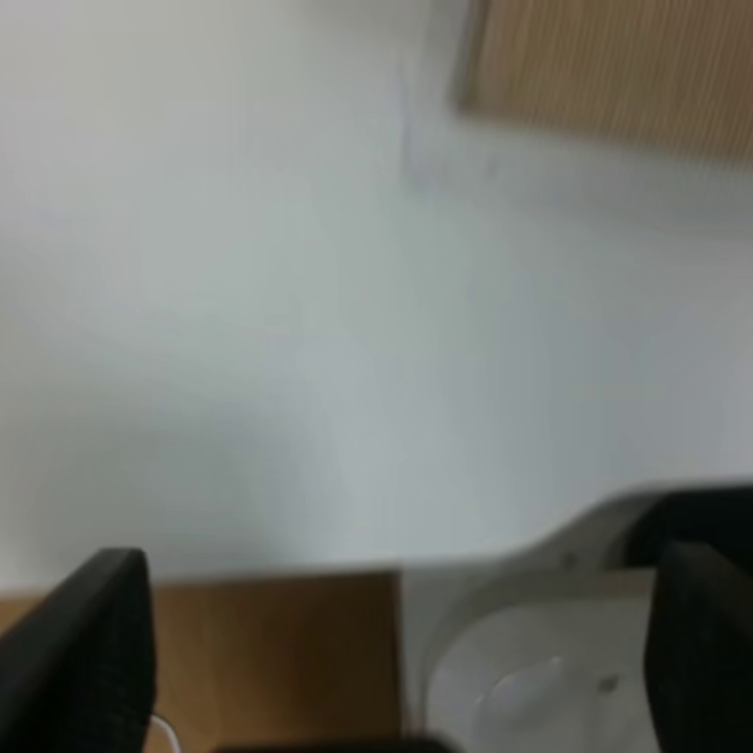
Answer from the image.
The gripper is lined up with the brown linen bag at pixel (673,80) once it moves 94 mm to the right and 44 mm up.
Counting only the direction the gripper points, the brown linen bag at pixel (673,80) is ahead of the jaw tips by 221 mm.
